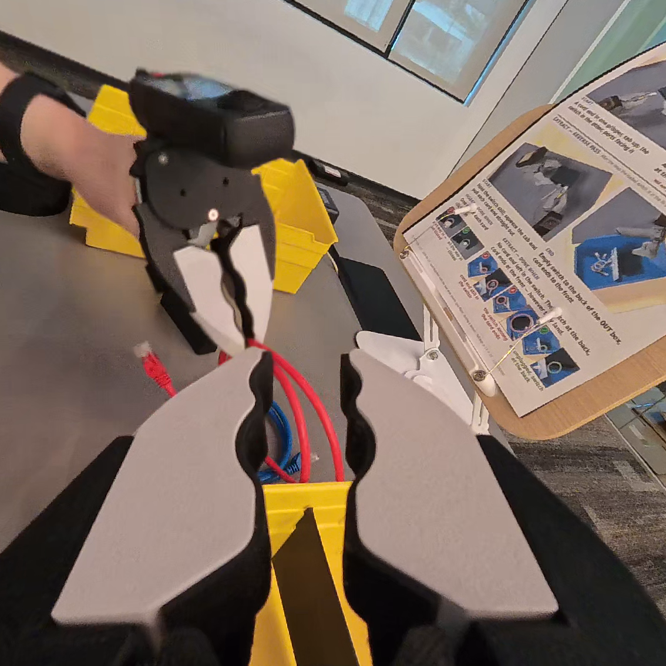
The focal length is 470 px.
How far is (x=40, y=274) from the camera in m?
0.468

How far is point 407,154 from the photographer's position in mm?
3625

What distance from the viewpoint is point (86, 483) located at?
0.261 feet

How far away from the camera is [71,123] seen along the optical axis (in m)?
0.331

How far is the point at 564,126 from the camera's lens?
0.533 metres

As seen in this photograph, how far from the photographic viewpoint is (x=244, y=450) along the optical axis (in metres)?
0.092

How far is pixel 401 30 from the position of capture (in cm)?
312.5

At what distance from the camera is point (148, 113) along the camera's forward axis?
0.911 ft

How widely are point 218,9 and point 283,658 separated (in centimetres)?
311.6

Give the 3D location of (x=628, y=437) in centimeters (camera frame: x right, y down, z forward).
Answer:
(164.3, 60.7, 266.9)

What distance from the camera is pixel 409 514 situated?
0.076m

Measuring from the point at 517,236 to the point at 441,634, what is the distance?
19.87 inches

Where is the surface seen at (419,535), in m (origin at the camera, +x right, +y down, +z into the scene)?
(0.013, 0.032, 0.072)

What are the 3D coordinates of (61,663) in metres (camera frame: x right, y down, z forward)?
(-0.033, 0.041, 0.052)
